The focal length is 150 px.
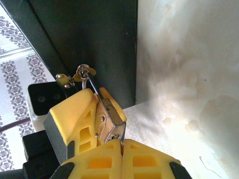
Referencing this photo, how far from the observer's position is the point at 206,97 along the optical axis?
0.074 metres

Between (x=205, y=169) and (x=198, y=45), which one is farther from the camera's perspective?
(x=205, y=169)

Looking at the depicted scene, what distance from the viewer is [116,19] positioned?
4.59 inches

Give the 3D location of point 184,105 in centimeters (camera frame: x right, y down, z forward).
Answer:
(4.3, 1.0, 9.8)

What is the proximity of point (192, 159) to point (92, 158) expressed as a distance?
8.3 centimetres

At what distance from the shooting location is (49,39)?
4.14 inches

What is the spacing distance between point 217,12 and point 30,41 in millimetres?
109

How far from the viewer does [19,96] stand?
2.541ft

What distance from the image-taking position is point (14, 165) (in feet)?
2.318

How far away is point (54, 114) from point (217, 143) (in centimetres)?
10.4

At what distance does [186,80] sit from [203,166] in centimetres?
6.2

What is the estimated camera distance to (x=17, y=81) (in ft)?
2.573

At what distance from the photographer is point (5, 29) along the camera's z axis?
62.2cm

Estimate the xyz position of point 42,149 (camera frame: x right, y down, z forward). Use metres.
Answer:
(-0.073, 0.056, 0.140)

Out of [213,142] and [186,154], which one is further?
[186,154]

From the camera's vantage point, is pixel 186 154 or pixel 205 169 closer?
pixel 205 169

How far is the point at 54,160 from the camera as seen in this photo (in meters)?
0.139
